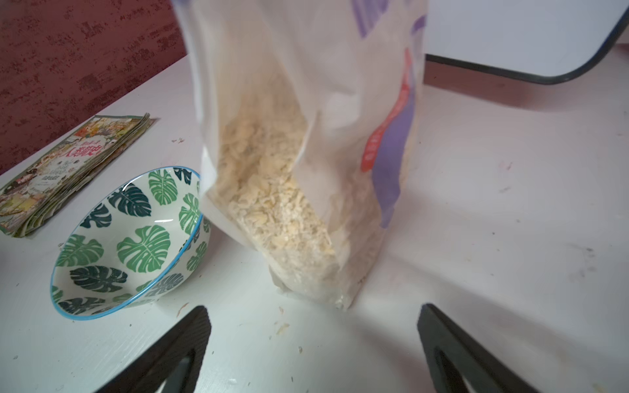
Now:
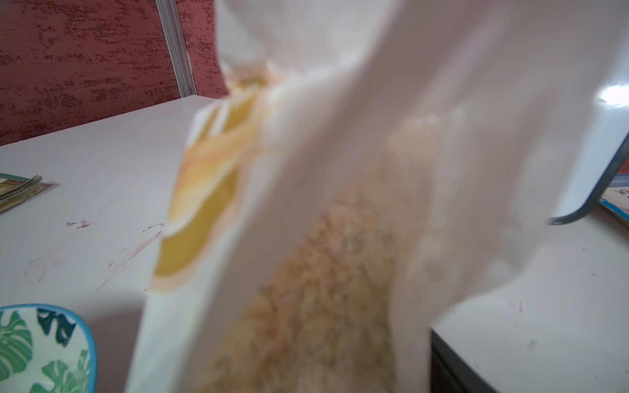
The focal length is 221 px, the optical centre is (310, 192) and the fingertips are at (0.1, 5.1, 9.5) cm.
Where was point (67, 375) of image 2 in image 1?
[194, 200]
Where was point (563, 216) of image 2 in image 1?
[573, 71]
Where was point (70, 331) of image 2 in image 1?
[190, 176]
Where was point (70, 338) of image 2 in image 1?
[191, 180]
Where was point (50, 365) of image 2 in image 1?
[186, 196]
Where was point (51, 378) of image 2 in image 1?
[188, 203]
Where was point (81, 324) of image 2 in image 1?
[193, 171]
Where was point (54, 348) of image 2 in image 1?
[185, 186]
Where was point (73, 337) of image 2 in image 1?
[192, 179]
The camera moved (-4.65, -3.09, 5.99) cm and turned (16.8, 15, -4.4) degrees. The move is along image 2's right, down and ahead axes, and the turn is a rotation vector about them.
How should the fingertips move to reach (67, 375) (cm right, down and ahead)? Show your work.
Match in image 1: (194, 200)
Lens distortion: small, but non-square pixels can throw off triangulation
Depth ≈ 10.8 cm
Right of the camera ≈ -11.9 cm
Down from the camera ≈ 8.4 cm
Offset = (right, down, depth) - fingertips = (-11.9, 8.4, 10.8) - (0.1, 5.1, 9.5) = (-12.0, 3.3, 1.3) cm
Is that point where the fingertips would close? no
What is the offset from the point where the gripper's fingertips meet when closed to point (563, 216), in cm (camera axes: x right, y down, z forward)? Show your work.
Match in image 1: (573, 71)
Lens distortion: small
Without the rotation = (573, 71) rotated by (-16.8, -15, 4.4) degrees = (455, 174)
Disparity in x = 455 - 563 = -108 px
Pixels from centre = 455 - 310 = 145 px
Depth = (focal length · move right - pixels from centre · move ahead) / disparity = (221 · (-4.65) - 145 · 5.99) / (-108) = (-1027.65 - 868.55) / (-108) = -1896.2 / (-108) = 17.6 cm
Right of the camera ≈ 20.3 cm
Down from the camera ≈ 1.8 cm
Offset = (right, down, depth) - fingertips = (20.3, 1.8, 17.6) - (0.1, 5.1, 9.5) = (20.2, -3.3, 8.1) cm
Is that point where the fingertips would close? no
